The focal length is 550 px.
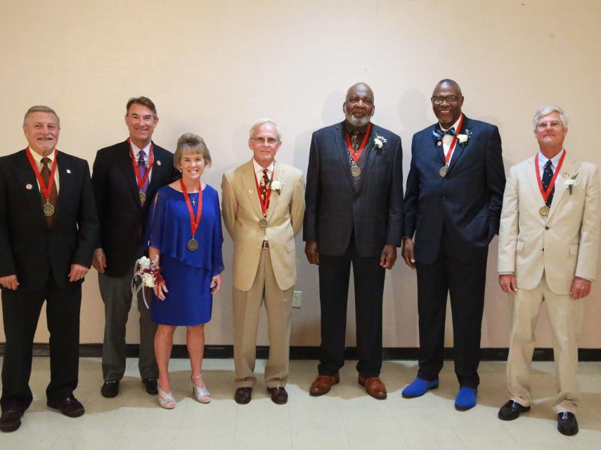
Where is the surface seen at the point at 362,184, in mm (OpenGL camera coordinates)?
(402, 265, -3554)

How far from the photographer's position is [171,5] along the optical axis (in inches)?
162

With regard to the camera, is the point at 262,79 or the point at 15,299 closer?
the point at 15,299

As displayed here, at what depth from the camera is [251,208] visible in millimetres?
3497

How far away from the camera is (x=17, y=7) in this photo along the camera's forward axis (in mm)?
4090

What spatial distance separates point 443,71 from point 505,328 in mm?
2145

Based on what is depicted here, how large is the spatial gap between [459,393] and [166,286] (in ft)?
6.64

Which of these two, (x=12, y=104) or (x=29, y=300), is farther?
(x=12, y=104)

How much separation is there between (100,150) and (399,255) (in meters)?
2.41

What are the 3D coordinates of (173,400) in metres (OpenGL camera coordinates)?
(-0.81, -1.12, -3.49)

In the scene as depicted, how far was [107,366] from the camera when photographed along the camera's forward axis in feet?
12.1

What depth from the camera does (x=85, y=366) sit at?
4.18 m

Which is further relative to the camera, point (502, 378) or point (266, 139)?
point (502, 378)

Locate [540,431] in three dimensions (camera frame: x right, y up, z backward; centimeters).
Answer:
(142, -122, -324)

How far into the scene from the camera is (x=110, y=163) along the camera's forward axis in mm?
3536

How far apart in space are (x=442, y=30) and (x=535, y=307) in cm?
222

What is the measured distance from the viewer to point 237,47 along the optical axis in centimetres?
417

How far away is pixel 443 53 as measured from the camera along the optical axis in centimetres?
424

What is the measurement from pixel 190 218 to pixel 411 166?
154 cm

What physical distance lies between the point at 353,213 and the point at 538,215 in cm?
111

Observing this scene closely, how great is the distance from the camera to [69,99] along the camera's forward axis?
4.17 m
